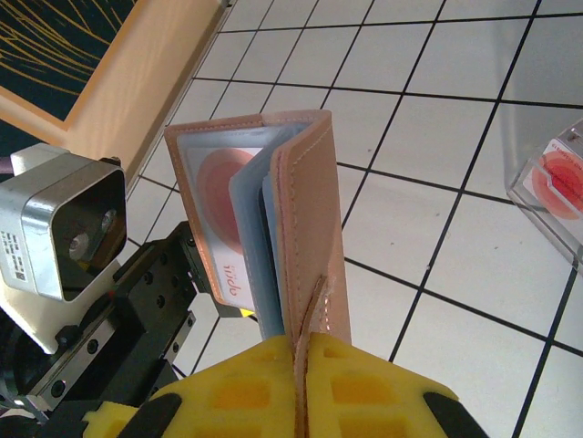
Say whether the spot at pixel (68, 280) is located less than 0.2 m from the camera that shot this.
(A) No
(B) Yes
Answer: B
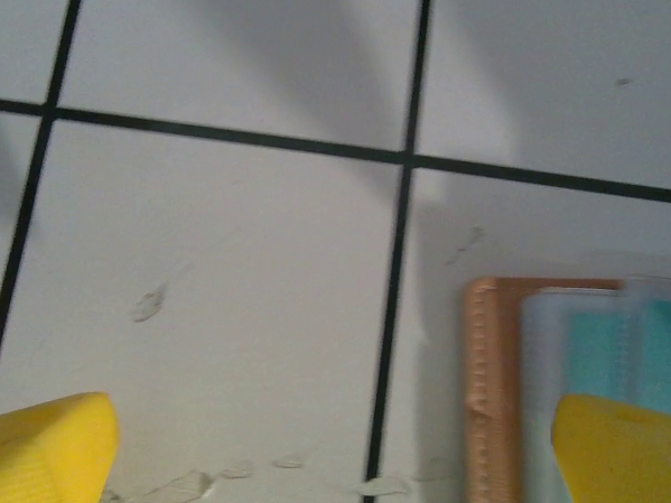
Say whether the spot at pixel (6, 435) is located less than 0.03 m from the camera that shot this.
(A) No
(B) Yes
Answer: A
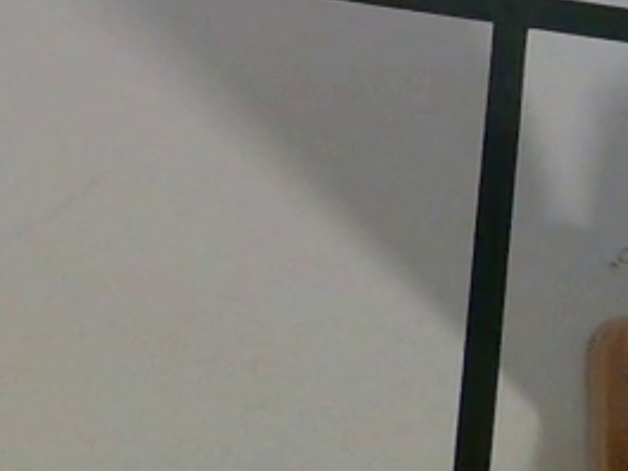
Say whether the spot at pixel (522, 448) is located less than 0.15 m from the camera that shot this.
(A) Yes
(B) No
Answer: A
